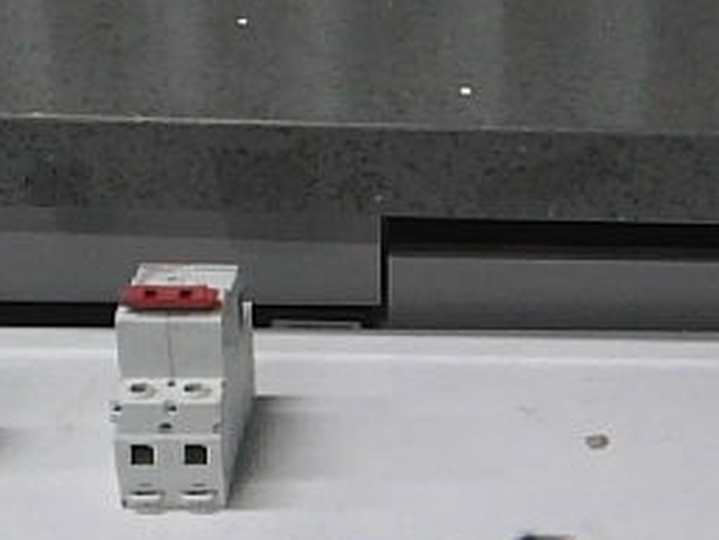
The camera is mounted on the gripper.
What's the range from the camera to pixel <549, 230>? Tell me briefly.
Roughly 0.590 m.
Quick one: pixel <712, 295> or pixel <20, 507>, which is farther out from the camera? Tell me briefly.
Pixel <712, 295>.
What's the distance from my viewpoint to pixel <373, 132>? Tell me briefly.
0.541 m or so.
